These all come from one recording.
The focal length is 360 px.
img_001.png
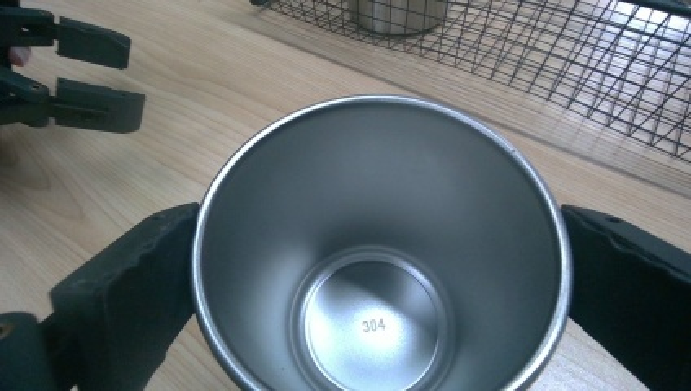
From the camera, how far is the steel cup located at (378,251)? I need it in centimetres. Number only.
12.4

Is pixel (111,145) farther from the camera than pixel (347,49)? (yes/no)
no

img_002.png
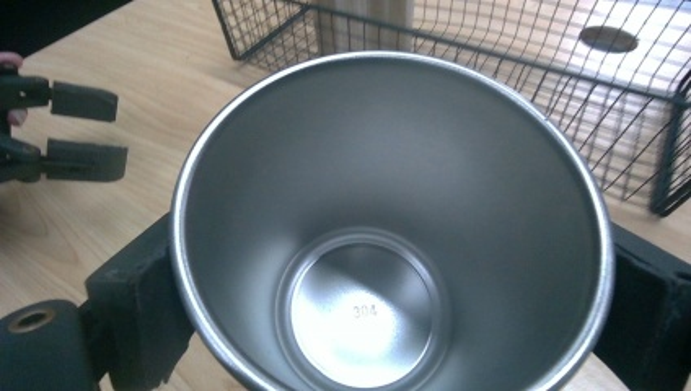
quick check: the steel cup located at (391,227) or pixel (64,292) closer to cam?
steel cup located at (391,227)

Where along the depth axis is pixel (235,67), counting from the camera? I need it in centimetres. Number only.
36.0

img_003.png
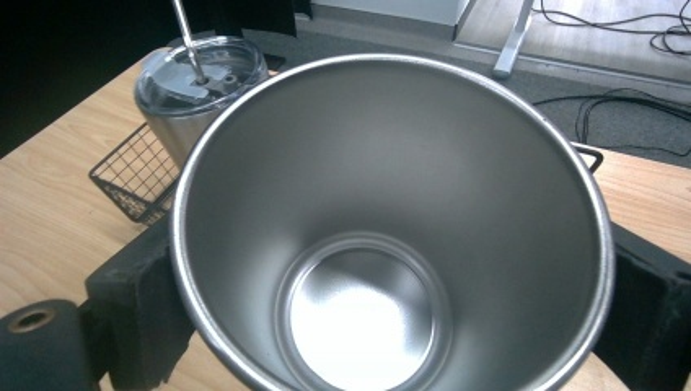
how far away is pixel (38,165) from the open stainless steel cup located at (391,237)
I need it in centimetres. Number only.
50.7

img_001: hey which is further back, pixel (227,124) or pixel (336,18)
pixel (336,18)

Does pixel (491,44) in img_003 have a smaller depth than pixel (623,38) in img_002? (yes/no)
no

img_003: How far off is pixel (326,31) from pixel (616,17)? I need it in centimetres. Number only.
140.8

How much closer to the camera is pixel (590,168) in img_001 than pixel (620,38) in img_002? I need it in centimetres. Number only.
13.2

